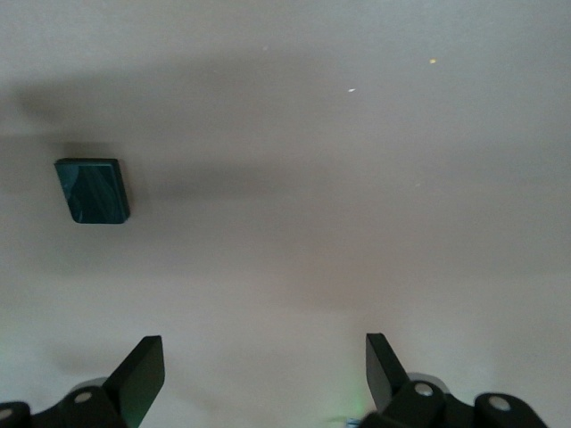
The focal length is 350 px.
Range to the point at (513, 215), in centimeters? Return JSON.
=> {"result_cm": 41.7}
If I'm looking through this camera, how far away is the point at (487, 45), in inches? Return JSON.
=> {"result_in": 13.2}
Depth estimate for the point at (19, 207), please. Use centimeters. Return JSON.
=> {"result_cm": 45.6}
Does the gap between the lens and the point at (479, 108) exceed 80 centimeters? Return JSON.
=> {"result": false}
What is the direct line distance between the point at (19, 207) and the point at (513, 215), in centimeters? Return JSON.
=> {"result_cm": 63.5}
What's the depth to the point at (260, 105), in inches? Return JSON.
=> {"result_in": 14.8}
